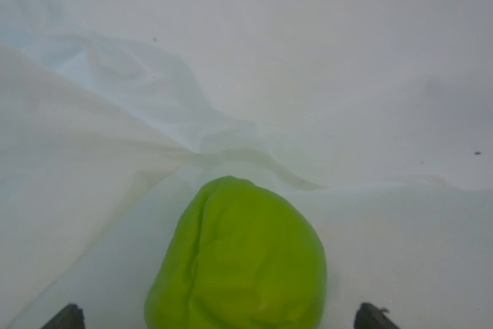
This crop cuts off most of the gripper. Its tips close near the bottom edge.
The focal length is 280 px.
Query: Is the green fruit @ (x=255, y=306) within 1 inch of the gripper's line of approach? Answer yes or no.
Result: yes
